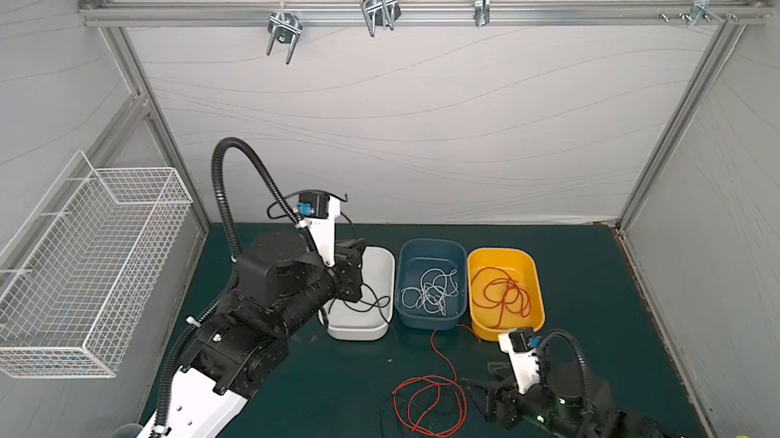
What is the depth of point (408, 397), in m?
0.92
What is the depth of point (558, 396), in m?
0.55
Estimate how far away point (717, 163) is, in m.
0.92
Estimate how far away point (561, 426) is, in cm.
56.8
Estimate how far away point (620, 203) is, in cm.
123.1
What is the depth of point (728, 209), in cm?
89.3
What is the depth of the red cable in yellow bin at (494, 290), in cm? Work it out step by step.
Real size ≈ 13.8 cm
Endpoints: (479, 269), (510, 312)
Size in the image = sqrt((510 - 479)^2 + (312 - 269)^2) = 53 px
Focal length ≈ 440 px
Depth = focal length * real size / size in the image = 440 * 13.8 / 53 = 114.6 cm
